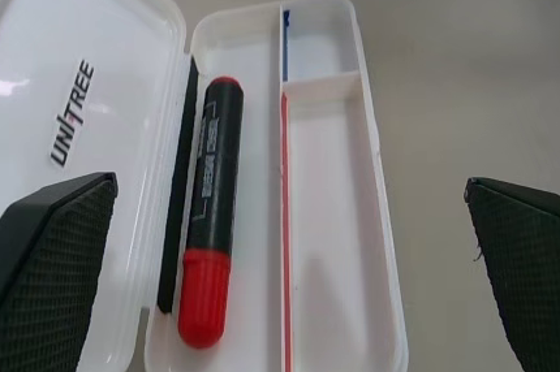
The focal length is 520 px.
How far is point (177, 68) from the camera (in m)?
0.24
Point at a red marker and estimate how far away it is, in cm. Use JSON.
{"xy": [202, 310], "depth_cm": 18.4}
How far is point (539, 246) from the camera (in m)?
0.08
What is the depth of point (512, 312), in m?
0.09
